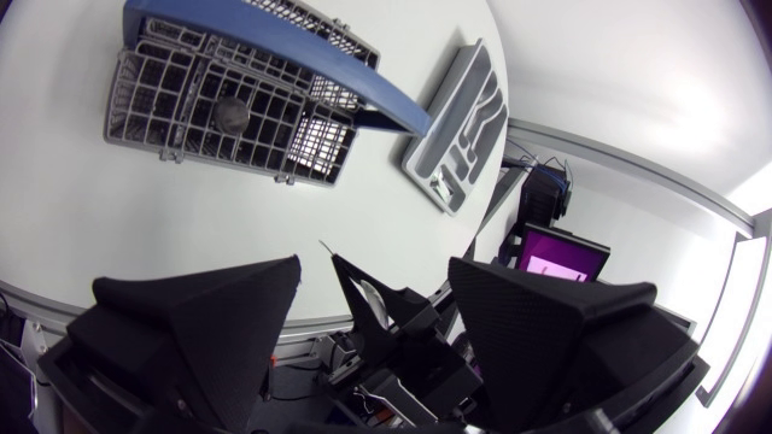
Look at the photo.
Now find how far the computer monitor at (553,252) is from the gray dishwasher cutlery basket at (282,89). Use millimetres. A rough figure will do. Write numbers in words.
One thousand two hundred ninety-six millimetres.

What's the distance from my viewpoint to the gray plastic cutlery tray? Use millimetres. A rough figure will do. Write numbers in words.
Five hundred forty-eight millimetres.

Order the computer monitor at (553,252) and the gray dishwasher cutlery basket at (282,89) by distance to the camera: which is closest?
The gray dishwasher cutlery basket.

